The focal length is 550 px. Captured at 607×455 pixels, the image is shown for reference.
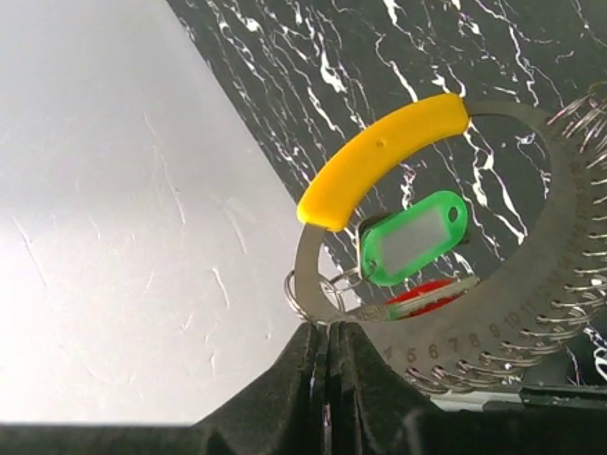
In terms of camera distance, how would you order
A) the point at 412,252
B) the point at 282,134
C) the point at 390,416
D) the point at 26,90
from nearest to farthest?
the point at 390,416, the point at 412,252, the point at 282,134, the point at 26,90

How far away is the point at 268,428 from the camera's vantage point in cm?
7.3

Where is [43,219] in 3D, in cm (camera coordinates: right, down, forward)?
(-32.8, -1.0, 71.2)

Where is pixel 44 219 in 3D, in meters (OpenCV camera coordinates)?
(-0.327, -0.010, 0.713)

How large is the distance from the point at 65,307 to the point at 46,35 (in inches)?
14.32

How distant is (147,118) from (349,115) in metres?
0.355

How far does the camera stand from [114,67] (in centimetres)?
77.6

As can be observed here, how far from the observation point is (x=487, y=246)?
1.487ft

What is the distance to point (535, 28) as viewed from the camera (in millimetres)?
317

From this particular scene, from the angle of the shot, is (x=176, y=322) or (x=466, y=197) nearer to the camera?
(x=466, y=197)

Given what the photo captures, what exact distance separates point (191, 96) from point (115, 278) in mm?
278

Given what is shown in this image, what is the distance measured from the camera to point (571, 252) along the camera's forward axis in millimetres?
180

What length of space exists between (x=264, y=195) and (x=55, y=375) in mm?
357

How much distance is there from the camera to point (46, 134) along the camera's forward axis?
73.4cm

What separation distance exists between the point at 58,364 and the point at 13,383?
53 millimetres

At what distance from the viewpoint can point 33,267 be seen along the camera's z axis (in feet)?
2.288

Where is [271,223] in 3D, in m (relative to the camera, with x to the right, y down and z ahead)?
(-0.045, -0.005, 0.791)

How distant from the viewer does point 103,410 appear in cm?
68.5

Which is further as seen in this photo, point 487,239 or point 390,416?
point 487,239

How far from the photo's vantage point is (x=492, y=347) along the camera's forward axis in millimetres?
161

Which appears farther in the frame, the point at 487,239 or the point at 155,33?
the point at 155,33

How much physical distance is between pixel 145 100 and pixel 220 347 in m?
0.356

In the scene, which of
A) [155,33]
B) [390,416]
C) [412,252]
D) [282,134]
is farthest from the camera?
[155,33]
